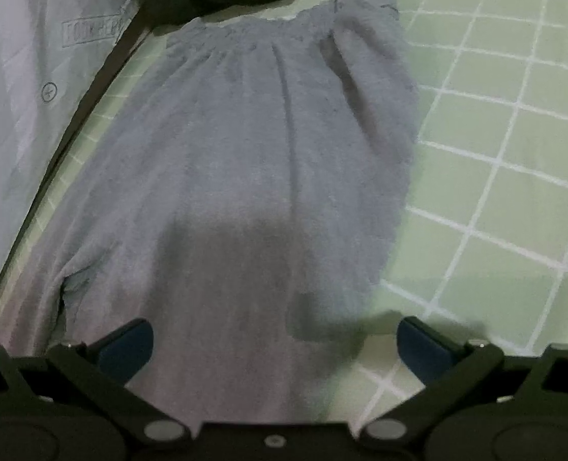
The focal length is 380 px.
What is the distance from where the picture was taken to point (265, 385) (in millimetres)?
178

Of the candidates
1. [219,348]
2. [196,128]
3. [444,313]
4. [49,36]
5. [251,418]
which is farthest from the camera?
[49,36]

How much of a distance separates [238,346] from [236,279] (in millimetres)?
38

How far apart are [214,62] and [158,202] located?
0.485 feet

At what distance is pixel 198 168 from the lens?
0.877 feet

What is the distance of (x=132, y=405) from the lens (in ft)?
0.199

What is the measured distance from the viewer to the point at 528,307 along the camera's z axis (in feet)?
0.412

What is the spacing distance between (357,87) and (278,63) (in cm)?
8.3

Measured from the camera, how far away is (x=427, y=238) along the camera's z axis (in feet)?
0.541

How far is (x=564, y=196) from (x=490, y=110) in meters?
0.063

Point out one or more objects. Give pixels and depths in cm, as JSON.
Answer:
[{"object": "green checked sheet", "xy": [525, 119], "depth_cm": 15.7}]

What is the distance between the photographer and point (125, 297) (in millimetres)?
253

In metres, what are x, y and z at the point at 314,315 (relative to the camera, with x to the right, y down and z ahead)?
(0.015, 0.041, 0.181)

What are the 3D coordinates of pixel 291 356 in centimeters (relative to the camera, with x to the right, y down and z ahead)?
(0.4, 6.1, 17.7)

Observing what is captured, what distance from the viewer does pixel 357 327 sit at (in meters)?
0.166

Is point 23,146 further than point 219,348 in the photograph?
Yes

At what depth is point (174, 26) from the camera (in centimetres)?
51.1

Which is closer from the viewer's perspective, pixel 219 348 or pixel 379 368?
pixel 379 368
